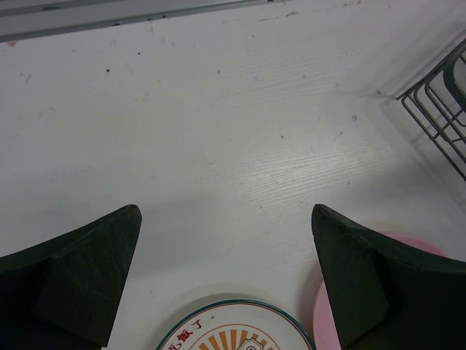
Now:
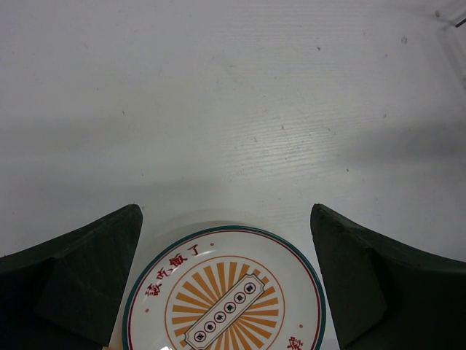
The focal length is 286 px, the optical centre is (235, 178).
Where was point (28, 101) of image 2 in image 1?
[50, 218]
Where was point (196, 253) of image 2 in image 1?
[199, 326]
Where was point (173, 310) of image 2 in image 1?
out of view
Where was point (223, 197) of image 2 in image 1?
[218, 273]
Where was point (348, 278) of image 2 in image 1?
on the gripper
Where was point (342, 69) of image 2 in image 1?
[305, 150]
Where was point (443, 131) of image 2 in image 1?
[403, 187]
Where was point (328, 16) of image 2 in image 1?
[286, 110]
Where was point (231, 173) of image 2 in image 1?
[222, 252]
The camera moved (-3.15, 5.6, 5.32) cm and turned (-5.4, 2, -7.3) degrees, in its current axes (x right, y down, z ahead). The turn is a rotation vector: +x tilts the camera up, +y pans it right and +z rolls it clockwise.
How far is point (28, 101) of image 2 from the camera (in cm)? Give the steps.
In image 1: (50, 218)
Lens distortion: small
With the camera's turn undone = (50, 218) rotated by (5.4, -2, 7.3) degrees = (35, 167)
Shift in y = 167 - 101 = 66 px
Pixels from centre = 167 - 178 = -11 px
Depth = (focal length * move down - pixels from centre * move ahead) / shift = (286 * 5.6 - (-11) * 5.32) / 66 = (1601.6 - (-58.52)) / 66 = 1660.12 / 66 = 25.2 cm
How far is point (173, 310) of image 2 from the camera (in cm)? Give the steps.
In image 1: out of view, so can't triangulate
Depth by eye ≈ 28.0 cm
